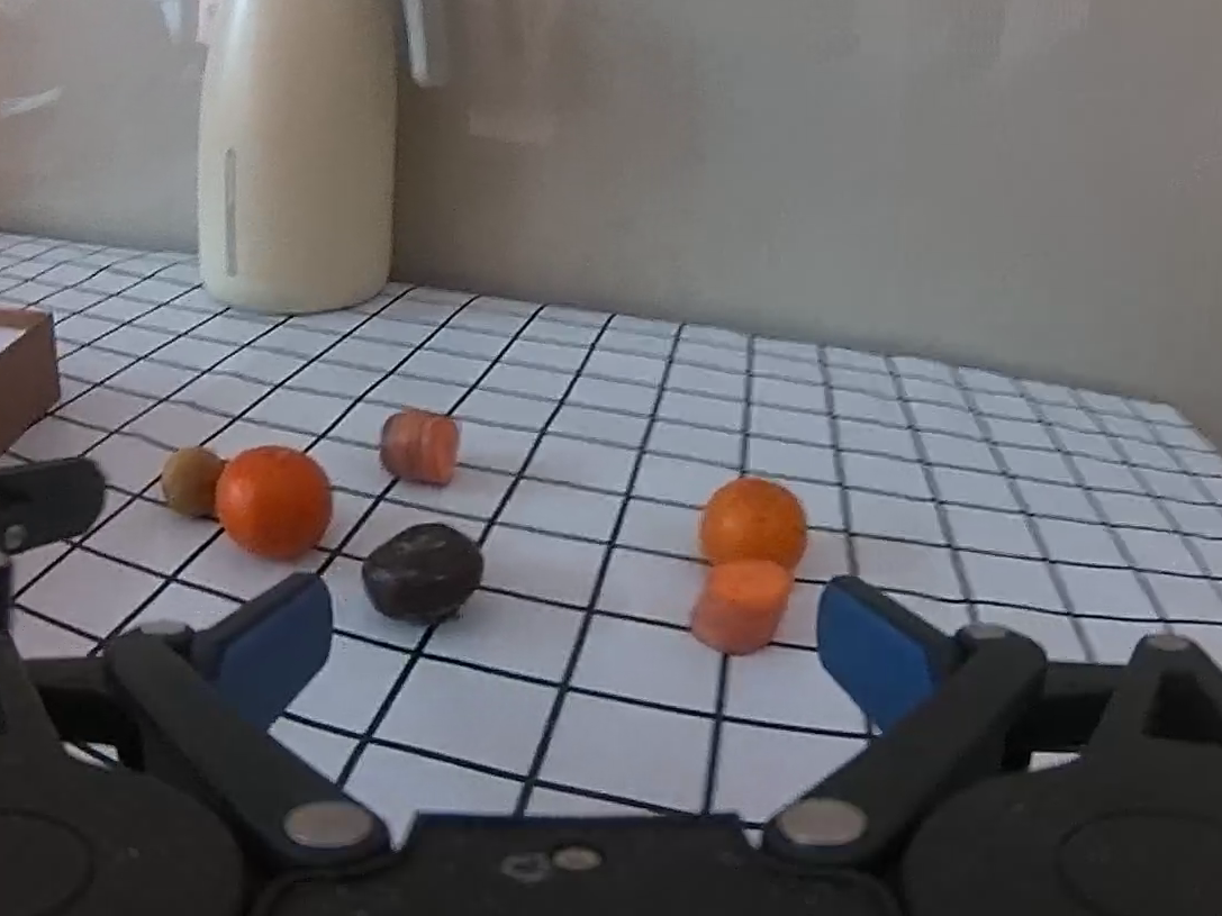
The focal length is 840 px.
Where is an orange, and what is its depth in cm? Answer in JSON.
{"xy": [271, 502], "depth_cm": 26.9}
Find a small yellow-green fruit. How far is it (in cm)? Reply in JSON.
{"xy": [190, 477], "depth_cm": 29.3}
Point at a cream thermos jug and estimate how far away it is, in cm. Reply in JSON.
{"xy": [296, 97], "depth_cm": 45.9}
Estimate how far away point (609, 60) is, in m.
0.524
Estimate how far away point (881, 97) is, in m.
0.497
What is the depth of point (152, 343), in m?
0.452
